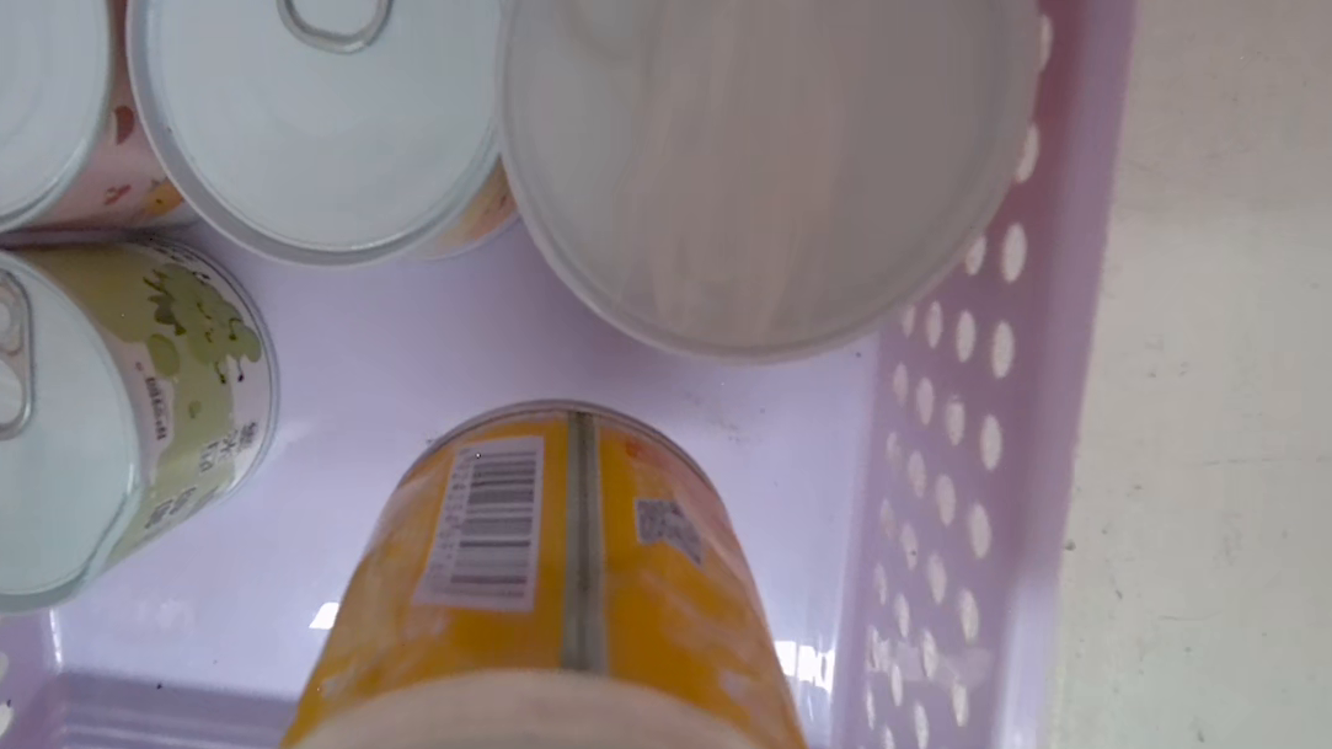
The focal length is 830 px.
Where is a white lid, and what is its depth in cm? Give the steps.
Pixel: (769, 39)
Endpoints: (505, 40), (1033, 86)
Apparent size = sqrt((1033 - 505)**2 + (86 - 40)**2) = 530 px
Actual size ~ 7.8 cm
Distance = focal length * actual size / apparent size = 830 * 7.8 / 530 = 12.2 cm
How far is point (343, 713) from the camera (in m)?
0.07
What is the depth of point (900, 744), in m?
0.19
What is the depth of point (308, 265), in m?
0.16
